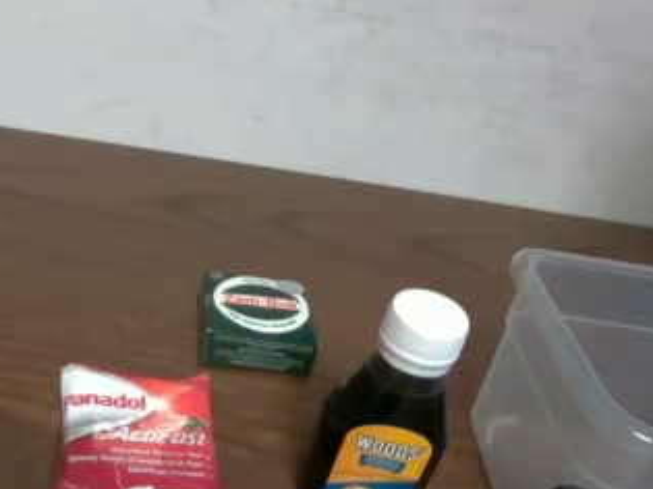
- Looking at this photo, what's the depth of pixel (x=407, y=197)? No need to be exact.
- Approximately 63 cm.
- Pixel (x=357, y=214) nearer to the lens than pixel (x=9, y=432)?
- no
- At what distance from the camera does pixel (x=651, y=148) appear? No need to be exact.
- That's 65 cm.
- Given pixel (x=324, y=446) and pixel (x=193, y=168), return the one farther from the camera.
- Pixel (x=193, y=168) is further.
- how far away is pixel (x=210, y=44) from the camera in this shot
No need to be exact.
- Approximately 56 cm.
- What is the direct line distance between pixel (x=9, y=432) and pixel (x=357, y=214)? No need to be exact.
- I'd say 35 cm.
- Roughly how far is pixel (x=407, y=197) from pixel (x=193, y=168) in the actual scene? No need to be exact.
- That's roughly 19 cm.
